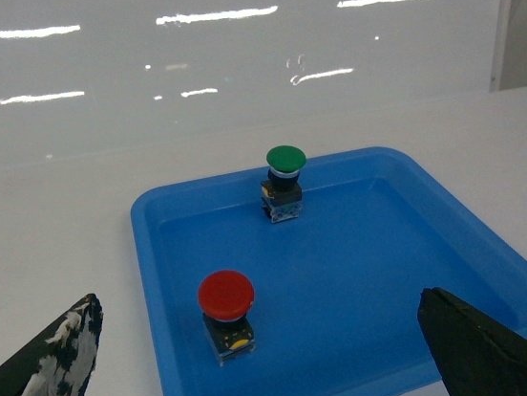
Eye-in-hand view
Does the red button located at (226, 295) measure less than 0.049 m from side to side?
Yes
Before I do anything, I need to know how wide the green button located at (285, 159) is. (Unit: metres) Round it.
0.04 m
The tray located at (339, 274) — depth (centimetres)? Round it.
37 cm
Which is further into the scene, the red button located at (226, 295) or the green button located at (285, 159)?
The green button
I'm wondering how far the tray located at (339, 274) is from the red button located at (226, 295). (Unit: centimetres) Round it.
15 cm
